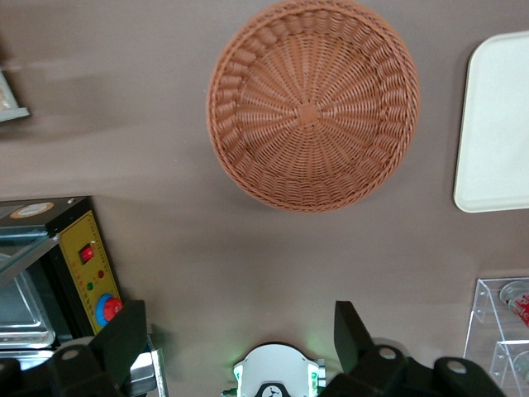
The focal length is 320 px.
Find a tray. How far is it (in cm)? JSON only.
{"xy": [496, 124], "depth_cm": 48.4}
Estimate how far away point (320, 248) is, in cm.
59.1
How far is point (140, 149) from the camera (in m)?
0.537
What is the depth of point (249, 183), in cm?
49.6
